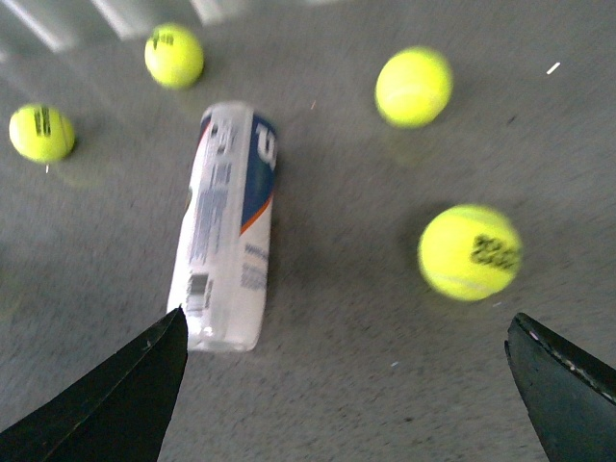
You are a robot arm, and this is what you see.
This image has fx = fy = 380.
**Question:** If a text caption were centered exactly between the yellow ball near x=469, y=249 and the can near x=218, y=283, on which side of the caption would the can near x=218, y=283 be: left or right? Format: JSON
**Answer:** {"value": "left"}

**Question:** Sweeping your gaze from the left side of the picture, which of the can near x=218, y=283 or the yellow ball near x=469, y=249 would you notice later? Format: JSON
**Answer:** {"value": "the yellow ball"}

